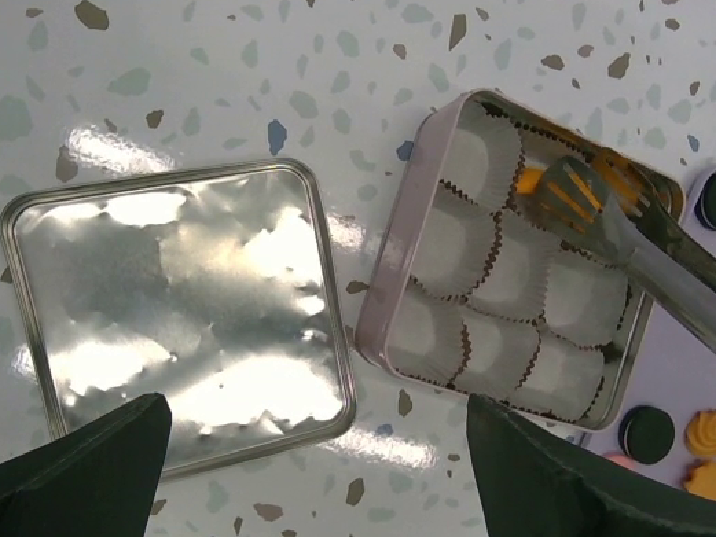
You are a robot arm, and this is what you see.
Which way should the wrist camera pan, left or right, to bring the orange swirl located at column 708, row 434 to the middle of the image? Right.
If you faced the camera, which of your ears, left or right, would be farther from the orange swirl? Right.
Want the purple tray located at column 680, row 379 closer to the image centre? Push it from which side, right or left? Right.
